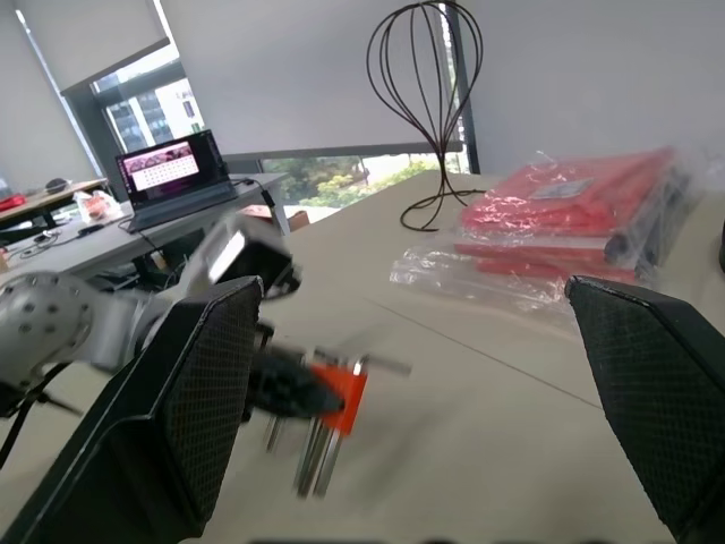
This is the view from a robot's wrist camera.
Q1. From the camera, how far is point (446,24) in centimetres? Reply in plain English.
A1. That's 81 cm.

Q2. What's the camera depth reading for point (323,379) in centimetres? Reply in plain English.
A2. About 25 cm.

Q3. Which one is closer to the lens, point (182,147) or point (93,355), in this image? Reply in plain English.
A3. Point (93,355), I think.

Q4. Distance between point (182,147) and point (93,355) please
[centimetres] Reply in plain English.
A4. Roughly 139 cm in a straight line.

Q5. In three-dimensional space, how far apart are point (100,346) and point (446,24) in centimetres? Reply in plain English.
A5. About 79 cm, straight-line.

Q6. In terms of depth, which comes first from the camera: point (664,439) or point (616,194)? Reply in plain English.
A6. Point (664,439), it seems.

Q7. Camera distance of point (100,346) in centimetres? Reply in plain English.
A7. 29 cm.

Q8. Roughly how far is point (664,439) from point (616,194) in the actual scene in centimetres? Reply in plain English.
A8. ~44 cm

